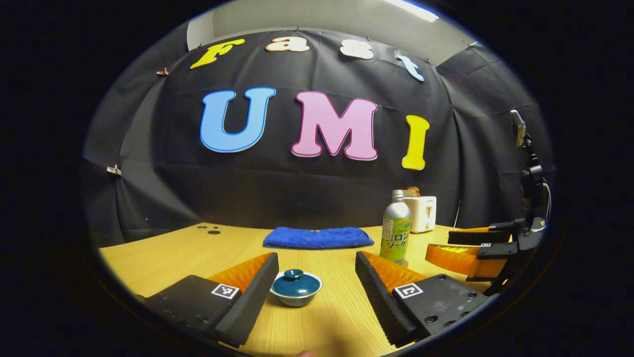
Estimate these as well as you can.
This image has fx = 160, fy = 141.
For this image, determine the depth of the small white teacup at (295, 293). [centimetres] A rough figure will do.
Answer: 15
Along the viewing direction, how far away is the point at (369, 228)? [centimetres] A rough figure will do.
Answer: 68
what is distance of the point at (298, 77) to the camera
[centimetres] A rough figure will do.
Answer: 58
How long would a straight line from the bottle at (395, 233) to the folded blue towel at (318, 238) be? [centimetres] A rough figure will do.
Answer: 28
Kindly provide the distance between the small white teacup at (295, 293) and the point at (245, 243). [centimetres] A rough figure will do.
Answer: 38
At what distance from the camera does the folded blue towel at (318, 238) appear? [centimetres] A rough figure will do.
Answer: 50
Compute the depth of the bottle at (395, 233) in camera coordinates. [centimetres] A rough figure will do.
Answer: 28
